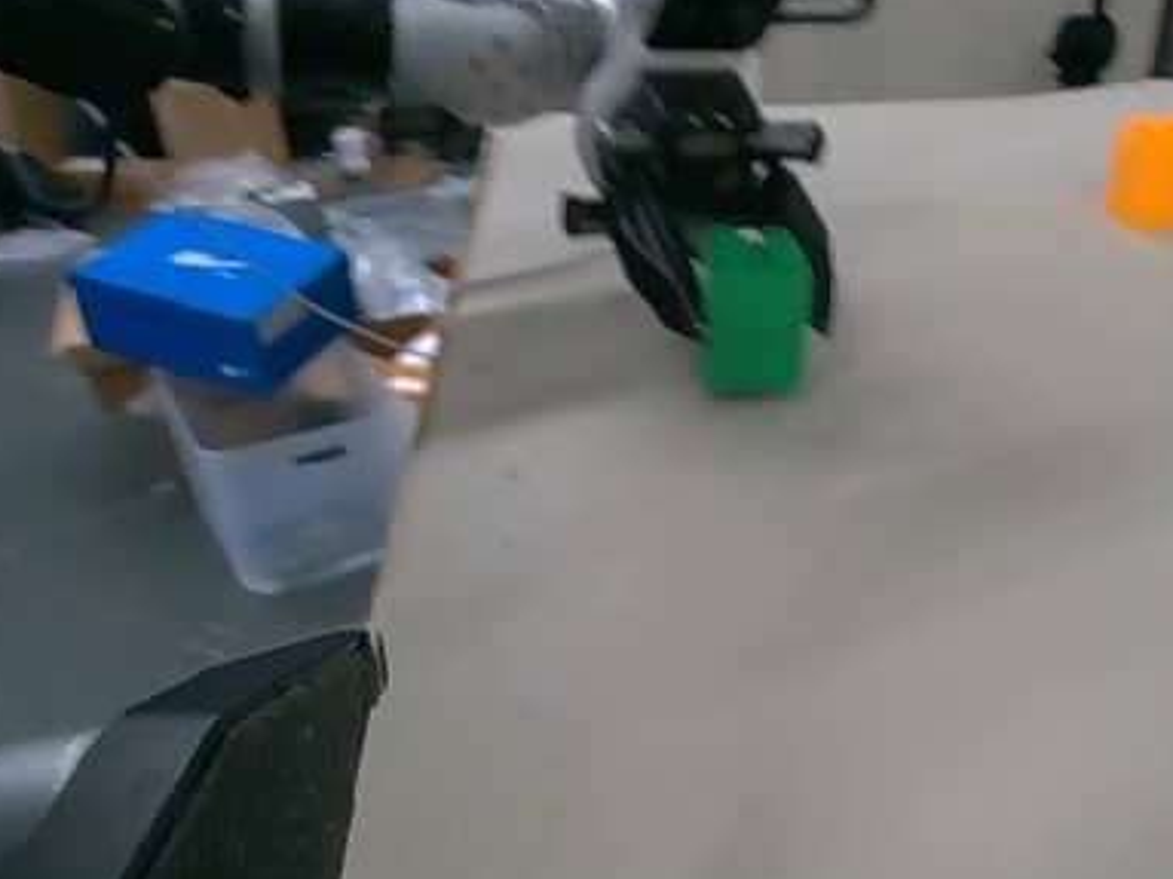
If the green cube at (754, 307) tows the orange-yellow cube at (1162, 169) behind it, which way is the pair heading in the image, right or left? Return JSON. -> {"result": "left"}
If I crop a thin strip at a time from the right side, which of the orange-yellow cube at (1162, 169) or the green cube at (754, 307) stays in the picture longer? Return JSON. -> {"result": "the green cube"}
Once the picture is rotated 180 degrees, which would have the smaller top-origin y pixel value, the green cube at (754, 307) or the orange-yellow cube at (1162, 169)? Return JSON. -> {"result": "the green cube"}
